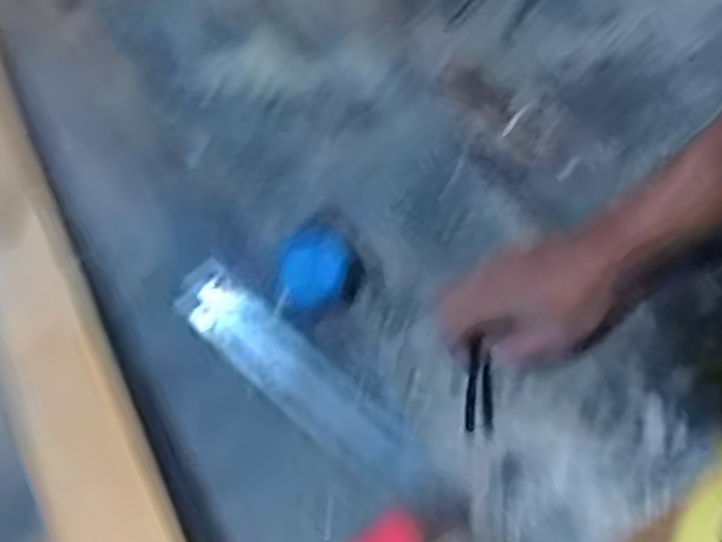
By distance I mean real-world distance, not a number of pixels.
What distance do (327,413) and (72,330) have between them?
20.3 centimetres

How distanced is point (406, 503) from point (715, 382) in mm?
256

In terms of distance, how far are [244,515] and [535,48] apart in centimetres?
56.1

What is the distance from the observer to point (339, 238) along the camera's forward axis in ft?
2.514

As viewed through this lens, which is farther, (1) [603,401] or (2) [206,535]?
(1) [603,401]

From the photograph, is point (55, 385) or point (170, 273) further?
point (170, 273)

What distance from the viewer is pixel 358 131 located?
2.804 feet

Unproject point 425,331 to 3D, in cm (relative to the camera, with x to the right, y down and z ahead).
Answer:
(5.1, 4.9, 71.1)

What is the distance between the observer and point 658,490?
631mm

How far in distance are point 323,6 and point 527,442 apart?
0.534 meters

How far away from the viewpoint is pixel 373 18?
0.940 meters

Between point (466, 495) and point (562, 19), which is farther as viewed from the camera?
point (562, 19)

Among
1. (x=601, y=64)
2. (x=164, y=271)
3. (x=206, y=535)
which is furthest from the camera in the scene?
(x=601, y=64)

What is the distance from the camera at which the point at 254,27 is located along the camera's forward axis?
947mm

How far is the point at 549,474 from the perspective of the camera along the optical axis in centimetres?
63.9

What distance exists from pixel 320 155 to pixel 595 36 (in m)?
0.315

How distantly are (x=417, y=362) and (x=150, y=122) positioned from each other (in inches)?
14.57

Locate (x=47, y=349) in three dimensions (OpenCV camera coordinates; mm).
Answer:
(-227, 57, 630)

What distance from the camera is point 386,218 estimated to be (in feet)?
2.582

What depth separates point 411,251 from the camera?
0.765 metres

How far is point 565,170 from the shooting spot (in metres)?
0.812

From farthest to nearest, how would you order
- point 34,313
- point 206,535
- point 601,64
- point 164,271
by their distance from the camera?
point 601,64 → point 164,271 → point 34,313 → point 206,535

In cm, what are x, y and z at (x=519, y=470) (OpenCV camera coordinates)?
(11.4, 14.3, 64.0)
